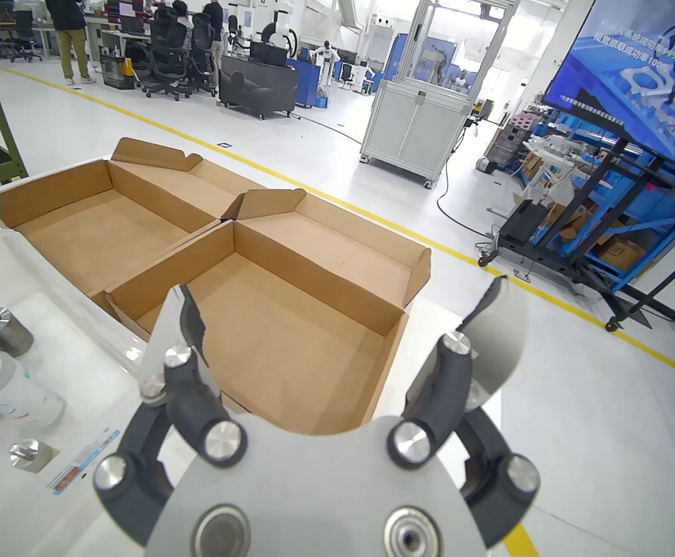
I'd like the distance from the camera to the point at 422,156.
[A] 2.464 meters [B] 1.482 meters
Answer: [A]
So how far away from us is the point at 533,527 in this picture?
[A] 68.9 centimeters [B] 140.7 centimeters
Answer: [A]
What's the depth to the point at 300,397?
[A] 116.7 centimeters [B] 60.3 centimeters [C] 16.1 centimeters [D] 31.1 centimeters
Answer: [D]
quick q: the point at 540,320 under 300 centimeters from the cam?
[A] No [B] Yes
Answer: [B]
